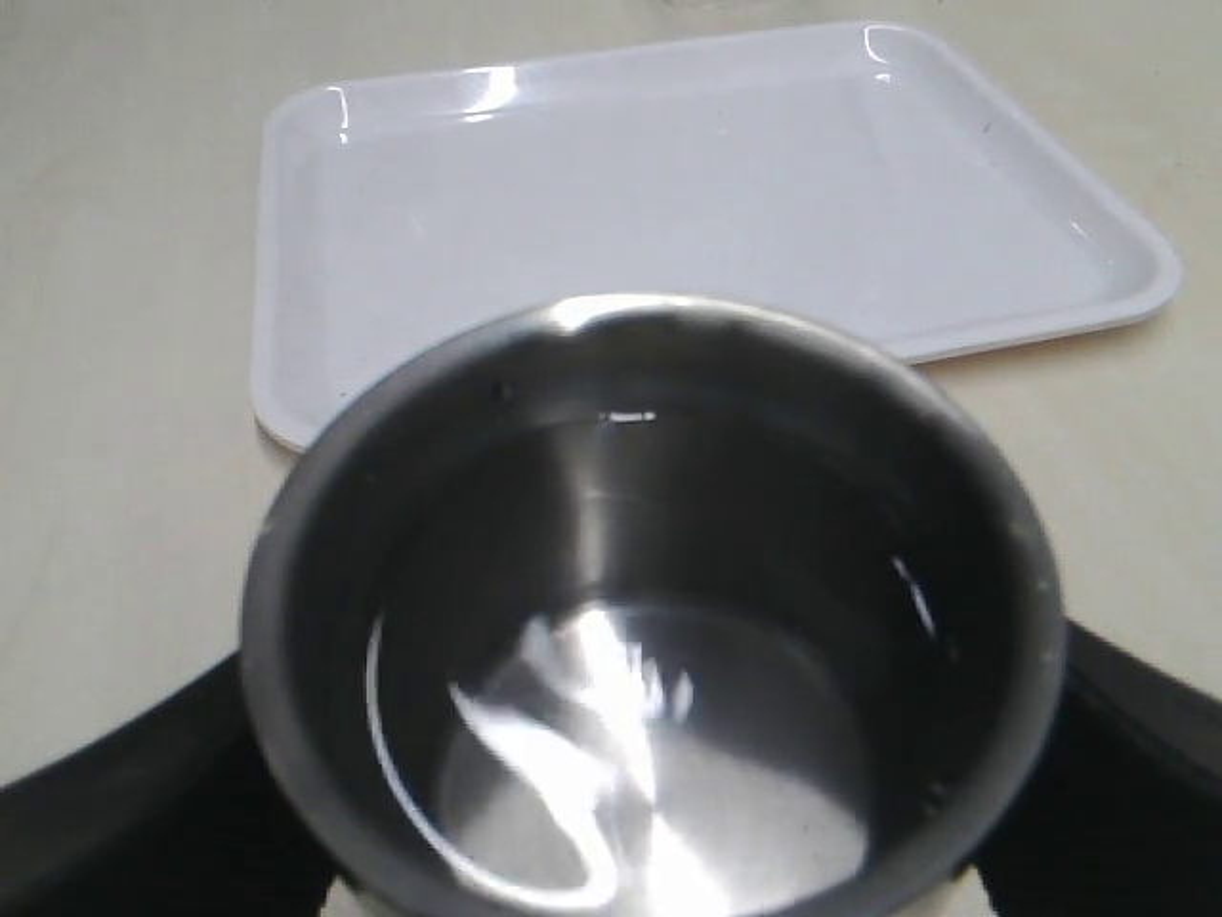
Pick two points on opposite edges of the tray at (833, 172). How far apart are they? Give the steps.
Physical size ≈ 26.5 cm
Opposite edges: (259, 274), (1073, 159)
Size in the image = sqrt((1073 - 259)^2 + (274 - 159)^2) = 822 px
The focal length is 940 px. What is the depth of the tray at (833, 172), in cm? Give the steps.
Distance = focal length * physical size / size in the image = 940 * 26.5 / 822 = 30.3 cm
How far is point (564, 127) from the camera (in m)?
0.355
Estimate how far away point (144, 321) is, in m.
0.277
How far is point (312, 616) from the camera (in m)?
0.090
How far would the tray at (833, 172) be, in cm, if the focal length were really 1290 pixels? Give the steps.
Distance = focal length * physical size / size in the image = 1290 * 26.5 / 822 = 41.6 cm
